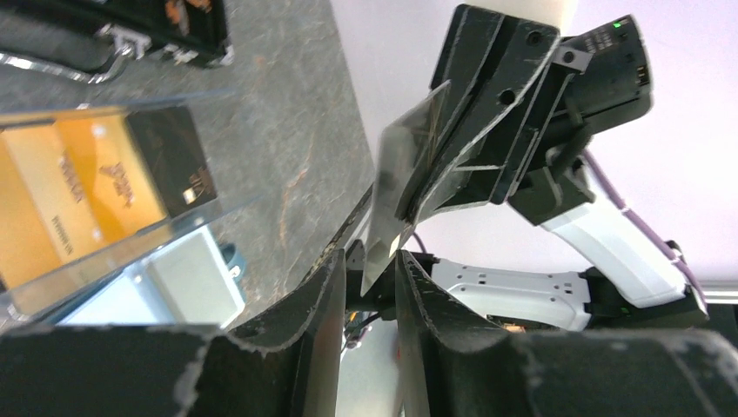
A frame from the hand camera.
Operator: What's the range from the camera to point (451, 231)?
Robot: 820 millimeters or so.
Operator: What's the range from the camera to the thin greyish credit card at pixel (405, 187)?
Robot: 172 millimeters or so.
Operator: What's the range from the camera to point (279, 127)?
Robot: 473 millimeters or so.
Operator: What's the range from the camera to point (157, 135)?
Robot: 312 millimeters or so.
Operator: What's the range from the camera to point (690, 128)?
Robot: 577 millimeters or so.
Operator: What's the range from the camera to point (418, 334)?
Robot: 74 millimeters or so.
